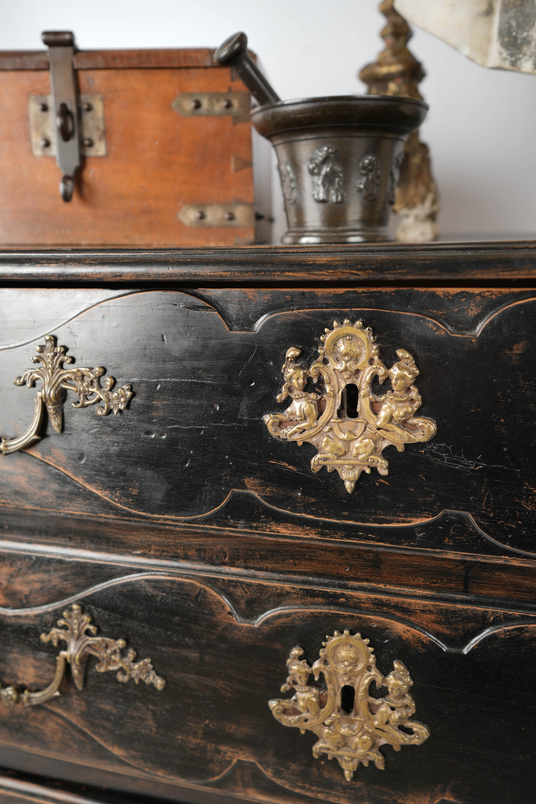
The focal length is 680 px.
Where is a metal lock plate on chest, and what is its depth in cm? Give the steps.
Position in the image: (84, 121)
Opposite edges: (30, 124), (104, 126)
Apparent size = √((104 - 30)² + (126 - 124)²) = 74 px
Actual size ≈ 6.5 cm
Depth = focal length × actual size / apparent size = 680 × 6.5 / 74 = 59.7 cm
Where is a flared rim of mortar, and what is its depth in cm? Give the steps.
Position in the image: (341, 114)
Opposite edges: (250, 116), (427, 111)
Apparent size = √((427 - 250)² + (116 - 111)²) = 177 px
Actual size ≈ 12.3 cm
Depth = focal length × actual size / apparent size = 680 × 12.3 / 177 = 47.3 cm
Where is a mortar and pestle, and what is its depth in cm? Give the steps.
Position in the image: (329, 153)
Opposite edges: (233, 36), (392, 237)
Apparent size = √((392 - 233)² + (237 - 36)²) = 256 px
Actual size ≈ 18.7 cm
Depth = focal length × actual size / apparent size = 680 × 18.7 / 256 = 49.7 cm
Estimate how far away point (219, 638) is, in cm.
49.8
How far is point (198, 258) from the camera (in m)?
0.433
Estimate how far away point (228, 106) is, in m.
0.571
